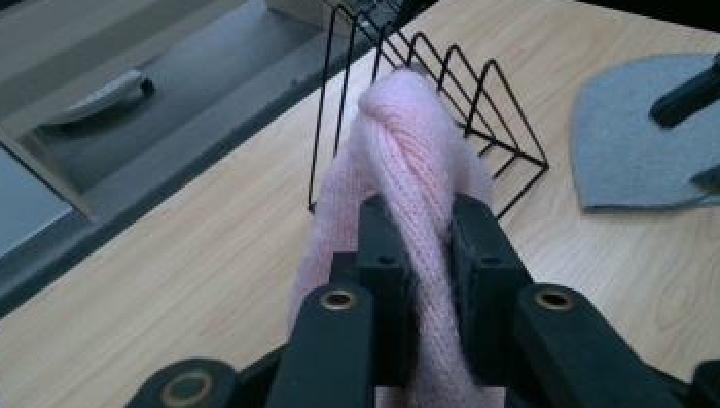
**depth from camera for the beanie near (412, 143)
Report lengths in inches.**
4.0 in

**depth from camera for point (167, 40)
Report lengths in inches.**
53.3 in

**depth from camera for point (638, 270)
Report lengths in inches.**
13.9 in

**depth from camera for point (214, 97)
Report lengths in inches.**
67.0 in

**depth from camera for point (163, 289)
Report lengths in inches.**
17.4 in

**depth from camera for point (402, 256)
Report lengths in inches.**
3.3 in

